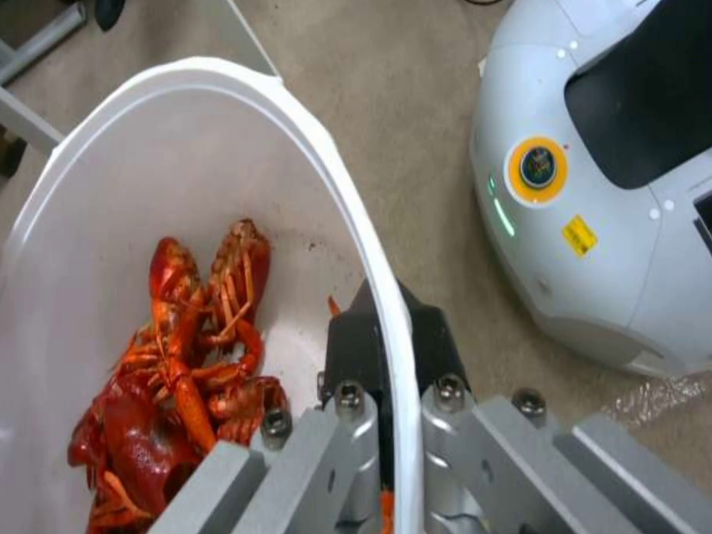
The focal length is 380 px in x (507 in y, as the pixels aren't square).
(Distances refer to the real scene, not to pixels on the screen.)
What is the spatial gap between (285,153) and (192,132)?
5.0cm

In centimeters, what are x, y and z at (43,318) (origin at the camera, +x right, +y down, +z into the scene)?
(-17.5, 2.1, 20.7)

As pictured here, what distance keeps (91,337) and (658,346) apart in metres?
0.660

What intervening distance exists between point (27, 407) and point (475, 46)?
972mm

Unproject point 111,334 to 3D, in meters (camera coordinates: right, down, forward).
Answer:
(-0.150, 0.031, 0.228)

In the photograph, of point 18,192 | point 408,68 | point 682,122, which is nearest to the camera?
point 682,122

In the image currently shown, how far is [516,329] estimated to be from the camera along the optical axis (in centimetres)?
75.3

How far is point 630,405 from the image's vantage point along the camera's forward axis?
68.0 centimetres

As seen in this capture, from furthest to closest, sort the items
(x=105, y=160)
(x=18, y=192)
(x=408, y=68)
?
(x=18, y=192)
(x=408, y=68)
(x=105, y=160)

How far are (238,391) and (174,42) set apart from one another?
4.277ft

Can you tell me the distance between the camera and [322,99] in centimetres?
100.4

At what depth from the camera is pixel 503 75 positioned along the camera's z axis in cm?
63.6

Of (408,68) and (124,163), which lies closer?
(124,163)

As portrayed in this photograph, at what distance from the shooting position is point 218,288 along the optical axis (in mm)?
217

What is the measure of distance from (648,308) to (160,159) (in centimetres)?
60.1

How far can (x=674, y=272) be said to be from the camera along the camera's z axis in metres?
0.503

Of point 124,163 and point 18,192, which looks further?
point 18,192

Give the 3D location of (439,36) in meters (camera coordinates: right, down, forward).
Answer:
(0.210, -0.433, 0.951)

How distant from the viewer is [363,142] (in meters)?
0.944

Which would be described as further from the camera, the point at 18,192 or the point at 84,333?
the point at 18,192

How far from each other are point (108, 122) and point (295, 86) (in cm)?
91.0

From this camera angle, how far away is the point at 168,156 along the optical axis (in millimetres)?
194

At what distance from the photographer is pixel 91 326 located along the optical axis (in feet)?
0.730
